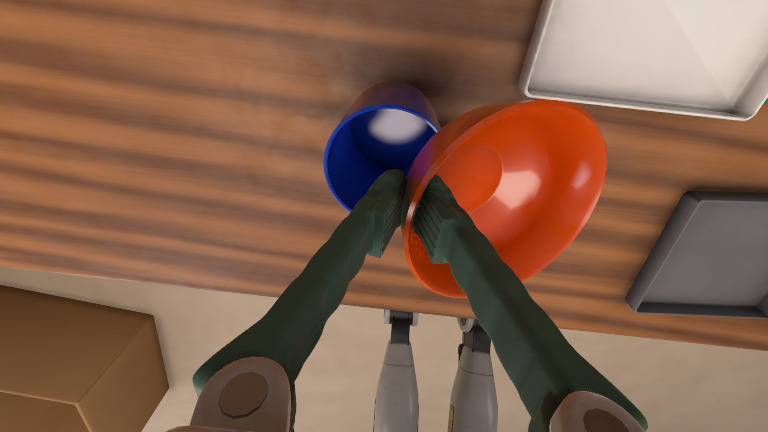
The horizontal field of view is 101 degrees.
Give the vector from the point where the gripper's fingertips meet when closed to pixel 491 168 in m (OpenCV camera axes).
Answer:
(0.056, -0.020, 0.028)

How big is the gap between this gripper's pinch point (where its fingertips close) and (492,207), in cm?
7.4

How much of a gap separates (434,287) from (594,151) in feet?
0.366

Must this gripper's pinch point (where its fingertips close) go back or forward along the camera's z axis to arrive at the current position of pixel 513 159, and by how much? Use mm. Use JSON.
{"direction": "forward", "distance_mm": 25}

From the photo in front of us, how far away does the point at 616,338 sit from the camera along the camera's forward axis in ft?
5.171

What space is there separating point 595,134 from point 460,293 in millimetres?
111

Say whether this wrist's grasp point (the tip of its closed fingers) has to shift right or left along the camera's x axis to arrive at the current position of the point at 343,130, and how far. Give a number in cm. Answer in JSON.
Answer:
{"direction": "left", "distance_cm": 5.2}

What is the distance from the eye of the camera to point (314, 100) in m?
0.339

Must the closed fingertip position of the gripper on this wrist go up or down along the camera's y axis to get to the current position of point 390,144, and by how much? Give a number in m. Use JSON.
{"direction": "up", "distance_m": 0.069}

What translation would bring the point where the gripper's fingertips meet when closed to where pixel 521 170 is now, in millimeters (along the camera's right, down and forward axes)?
(75, -19, 29)

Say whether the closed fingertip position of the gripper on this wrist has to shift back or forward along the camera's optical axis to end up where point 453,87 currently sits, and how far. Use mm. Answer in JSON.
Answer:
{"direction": "forward", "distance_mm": 149}

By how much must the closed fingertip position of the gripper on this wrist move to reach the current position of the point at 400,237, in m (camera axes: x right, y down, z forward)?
(0.009, 0.039, 0.250)

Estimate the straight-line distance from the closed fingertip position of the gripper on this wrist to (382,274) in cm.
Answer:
30.2

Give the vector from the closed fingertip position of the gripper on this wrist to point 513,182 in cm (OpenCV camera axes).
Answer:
(7.2, -1.2, 3.4)

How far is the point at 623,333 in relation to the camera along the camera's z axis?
498 mm

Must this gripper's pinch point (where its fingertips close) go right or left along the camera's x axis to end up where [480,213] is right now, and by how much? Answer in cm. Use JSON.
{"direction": "right", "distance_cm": 5.3}

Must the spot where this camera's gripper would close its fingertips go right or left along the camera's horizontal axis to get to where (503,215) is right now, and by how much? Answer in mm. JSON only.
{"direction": "right", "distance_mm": 69}

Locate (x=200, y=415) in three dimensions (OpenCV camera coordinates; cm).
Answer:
(-3.5, 3.9, 6.1)

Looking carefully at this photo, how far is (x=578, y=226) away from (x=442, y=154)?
0.371ft

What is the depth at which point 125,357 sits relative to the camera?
152.4 cm
